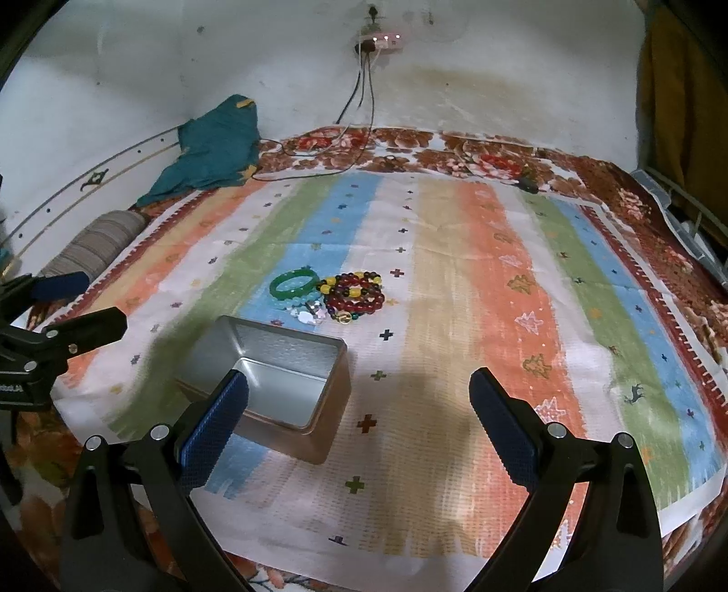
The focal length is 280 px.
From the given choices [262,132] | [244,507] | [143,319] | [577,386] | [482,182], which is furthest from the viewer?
[262,132]

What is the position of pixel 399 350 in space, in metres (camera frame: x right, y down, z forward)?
(0.040, 0.058, 0.305)

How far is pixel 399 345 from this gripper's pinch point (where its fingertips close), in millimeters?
185

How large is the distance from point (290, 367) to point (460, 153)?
0.868m

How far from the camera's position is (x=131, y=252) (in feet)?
1.762

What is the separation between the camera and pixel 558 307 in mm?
337

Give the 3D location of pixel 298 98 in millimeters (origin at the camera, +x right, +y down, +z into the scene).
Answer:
(-264, -814, 913)

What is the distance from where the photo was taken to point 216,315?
0.354 meters

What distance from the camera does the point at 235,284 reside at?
0.406 metres

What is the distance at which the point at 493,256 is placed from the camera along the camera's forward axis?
1.400ft

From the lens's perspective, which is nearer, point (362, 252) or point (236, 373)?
point (236, 373)

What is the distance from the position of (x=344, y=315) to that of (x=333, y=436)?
0.528ft

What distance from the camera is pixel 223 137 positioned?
0.884 metres

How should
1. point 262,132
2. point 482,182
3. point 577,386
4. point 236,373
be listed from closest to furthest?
point 236,373 < point 577,386 < point 482,182 < point 262,132

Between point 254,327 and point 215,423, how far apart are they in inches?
7.77

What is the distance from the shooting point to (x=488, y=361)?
0.941 feet

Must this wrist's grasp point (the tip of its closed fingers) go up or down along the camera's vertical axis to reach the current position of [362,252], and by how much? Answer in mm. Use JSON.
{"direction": "up", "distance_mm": 108}

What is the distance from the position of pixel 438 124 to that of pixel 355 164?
39.6 cm

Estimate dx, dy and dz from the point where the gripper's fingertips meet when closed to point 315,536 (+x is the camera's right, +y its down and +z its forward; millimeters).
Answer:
(-36, 135, 15)

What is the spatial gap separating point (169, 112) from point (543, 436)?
1557 millimetres

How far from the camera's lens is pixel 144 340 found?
313 mm

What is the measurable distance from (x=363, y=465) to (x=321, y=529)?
6.8 cm

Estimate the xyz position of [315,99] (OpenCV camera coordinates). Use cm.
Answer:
(-19.3, -79.5, 90.9)

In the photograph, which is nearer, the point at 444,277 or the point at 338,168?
the point at 444,277

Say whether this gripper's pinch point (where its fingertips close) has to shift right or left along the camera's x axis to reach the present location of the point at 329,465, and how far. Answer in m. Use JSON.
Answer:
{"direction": "left", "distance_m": 0.030}

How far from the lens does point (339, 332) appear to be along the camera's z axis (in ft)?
1.092

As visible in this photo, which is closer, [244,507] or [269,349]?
[244,507]
